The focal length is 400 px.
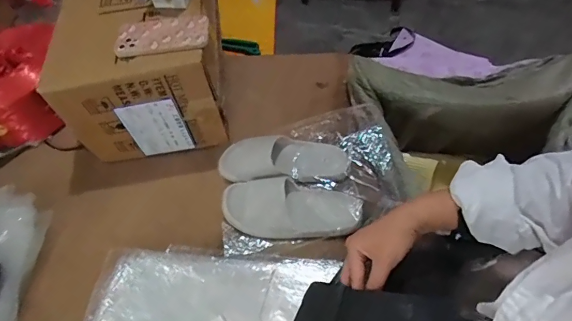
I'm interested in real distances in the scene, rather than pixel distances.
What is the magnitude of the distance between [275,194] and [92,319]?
1.191 feet

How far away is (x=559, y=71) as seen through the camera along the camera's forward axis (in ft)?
2.77

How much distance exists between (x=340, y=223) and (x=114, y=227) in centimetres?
41.9

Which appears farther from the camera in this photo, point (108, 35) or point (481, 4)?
point (481, 4)

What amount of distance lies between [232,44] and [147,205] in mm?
451

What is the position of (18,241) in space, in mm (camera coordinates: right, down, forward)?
(-470, 143, 703)

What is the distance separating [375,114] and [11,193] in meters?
0.72

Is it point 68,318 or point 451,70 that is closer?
point 68,318

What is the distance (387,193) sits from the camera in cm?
67.7

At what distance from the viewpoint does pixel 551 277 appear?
0.798 ft

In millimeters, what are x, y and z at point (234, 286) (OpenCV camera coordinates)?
(-85, 208, 657)

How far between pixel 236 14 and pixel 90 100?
2.042 ft

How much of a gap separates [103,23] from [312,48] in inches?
55.84

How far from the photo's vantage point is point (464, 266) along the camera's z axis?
1.538 feet

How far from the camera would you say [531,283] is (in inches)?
10.05

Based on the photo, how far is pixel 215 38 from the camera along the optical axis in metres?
0.84

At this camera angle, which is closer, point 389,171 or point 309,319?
point 309,319

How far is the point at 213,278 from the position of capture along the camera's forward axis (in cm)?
66.7

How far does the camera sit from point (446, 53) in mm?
1029

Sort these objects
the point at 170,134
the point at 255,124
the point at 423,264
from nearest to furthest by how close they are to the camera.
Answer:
the point at 423,264
the point at 170,134
the point at 255,124

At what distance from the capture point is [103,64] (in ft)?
2.19

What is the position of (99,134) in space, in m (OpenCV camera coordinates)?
(-0.347, -0.049, 0.745)

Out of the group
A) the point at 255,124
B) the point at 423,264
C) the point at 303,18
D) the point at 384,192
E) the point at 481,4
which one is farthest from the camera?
the point at 303,18
